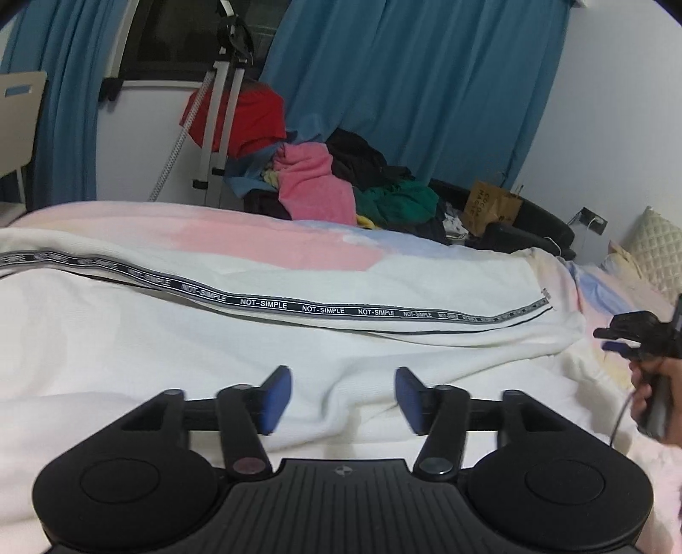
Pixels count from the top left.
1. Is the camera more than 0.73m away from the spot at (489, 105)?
Yep.
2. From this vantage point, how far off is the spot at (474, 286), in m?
Approximately 0.517m.
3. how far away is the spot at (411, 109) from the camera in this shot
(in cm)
Approximately 140.9cm.
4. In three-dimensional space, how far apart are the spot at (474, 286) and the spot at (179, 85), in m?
Approximately 1.488m.
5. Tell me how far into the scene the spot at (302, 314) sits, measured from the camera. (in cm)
Approximately 31.6cm.
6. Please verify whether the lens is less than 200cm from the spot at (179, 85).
Yep.
